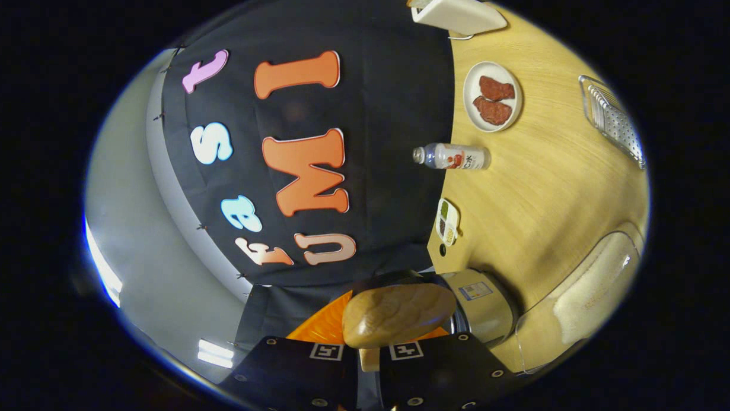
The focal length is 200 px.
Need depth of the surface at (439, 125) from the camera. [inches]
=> 22.2
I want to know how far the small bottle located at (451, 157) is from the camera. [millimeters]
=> 368
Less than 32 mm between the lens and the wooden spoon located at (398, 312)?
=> No.
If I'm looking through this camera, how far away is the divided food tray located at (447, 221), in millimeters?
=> 665
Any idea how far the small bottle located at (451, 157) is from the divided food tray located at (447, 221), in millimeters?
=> 371
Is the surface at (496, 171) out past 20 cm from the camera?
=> Yes.
